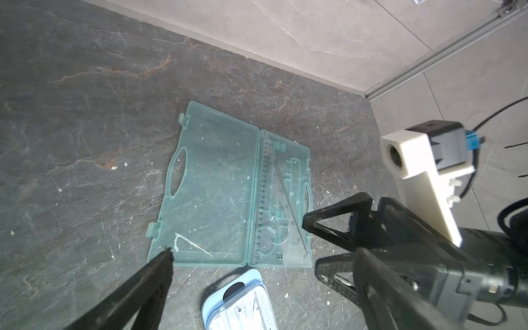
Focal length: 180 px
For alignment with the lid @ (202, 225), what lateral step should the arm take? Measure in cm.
left: 10.0 cm
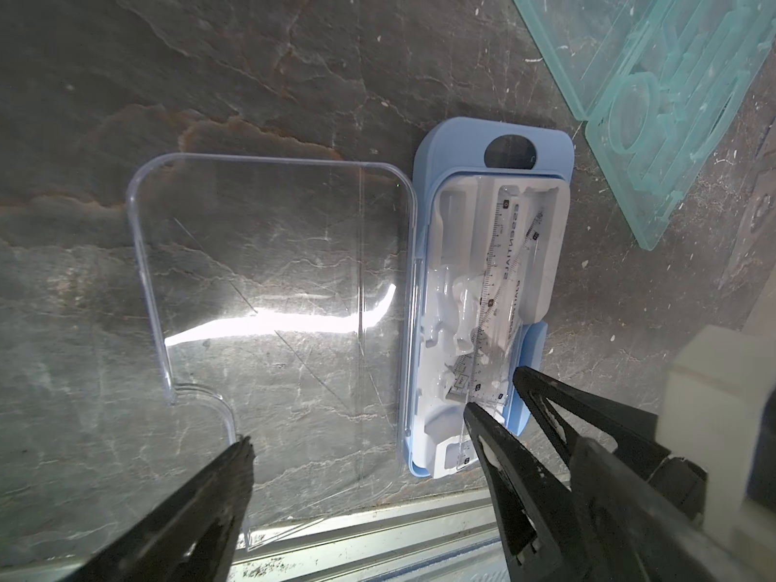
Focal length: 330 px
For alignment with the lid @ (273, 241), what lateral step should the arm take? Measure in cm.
left: 5.7 cm
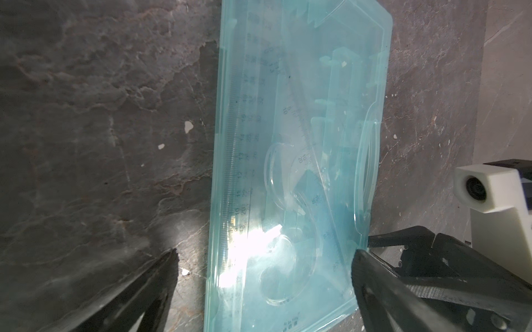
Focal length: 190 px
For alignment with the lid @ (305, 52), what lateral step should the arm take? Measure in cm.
right: 2.9 cm
